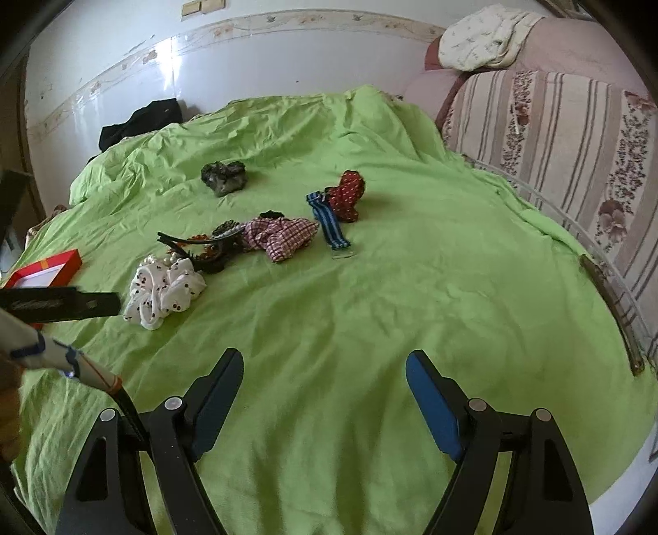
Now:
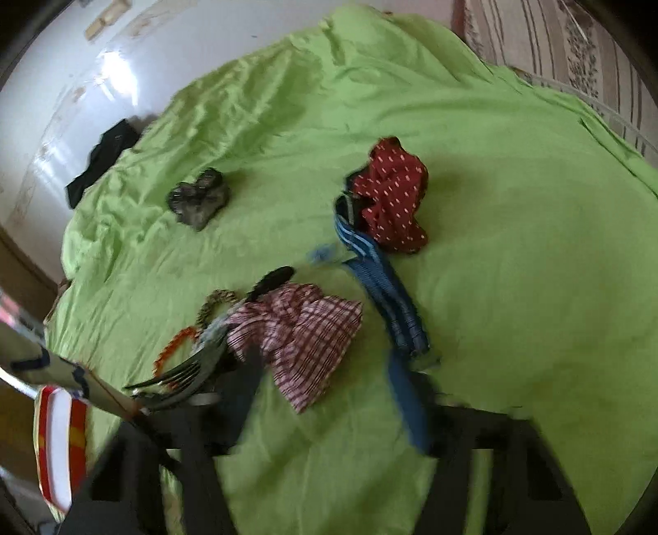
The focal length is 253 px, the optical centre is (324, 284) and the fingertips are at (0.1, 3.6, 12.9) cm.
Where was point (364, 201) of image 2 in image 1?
[331, 196]
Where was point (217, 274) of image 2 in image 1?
[232, 216]
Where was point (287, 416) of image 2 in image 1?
[264, 266]
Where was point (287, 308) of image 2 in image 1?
[281, 221]
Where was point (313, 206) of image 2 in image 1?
[301, 200]
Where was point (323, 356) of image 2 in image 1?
[295, 235]
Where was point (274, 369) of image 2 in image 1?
[267, 240]
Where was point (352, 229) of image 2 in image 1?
[319, 201]
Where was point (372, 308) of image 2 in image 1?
[321, 236]
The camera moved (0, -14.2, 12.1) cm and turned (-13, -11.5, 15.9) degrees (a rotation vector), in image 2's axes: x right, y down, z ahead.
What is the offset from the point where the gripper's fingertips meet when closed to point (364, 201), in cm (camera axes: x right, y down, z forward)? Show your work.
In image 1: (331, 196)
Lens distortion: small
Corrected for the turn = (331, 196) rotated by (13, 11.5, -15.9) degrees = (349, 117)
Parallax in y = 117 - 201 = -84 px
Pixels from centre = 117 - 284 = -167 px
Depth = (focal length * move down - pixels from centre * move ahead) / parallax = (253 * (-14.2) - (-167) * 12.1) / (-84) = (-3592.6 - (-2020.7)) / (-84) = -1571.9 / (-84) = 18.7 cm
Right of the camera: about 3.1 cm
Down from the camera: about -6.4 cm
From the fingertips = (right, down, depth) - fingertips = (3.1, -6.4, 18.7) - (0.1, 3.6, 12.9) = (3.0, -10.0, 5.8) cm
Is that point where the fingertips would close? no
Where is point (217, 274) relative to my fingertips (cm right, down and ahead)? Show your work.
In image 1: (232, 216)
Lens distortion: small
Corrected for the turn = (232, 216) rotated by (13, 11.5, -15.9) degrees = (258, 179)
Parallax in y = 179 - 274 = -95 px
Pixels from centre = 179 - 284 = -105 px
Depth = (focal length * move down - pixels from centre * move ahead) / parallax = (253 * (-14.2) - (-105) * 12.1) / (-95) = (-3592.6 - (-1270.5)) / (-95) = -2322.1 / (-95) = 24.4 cm
Right of the camera: about -11.1 cm
Down from the camera: about -1.0 cm
From the fingertips = (right, down, depth) - fingertips = (-11.1, -1.0, 24.4) - (0.1, 3.6, 12.9) = (-11.2, -4.6, 11.5) cm
Is that point where the fingertips would close? no
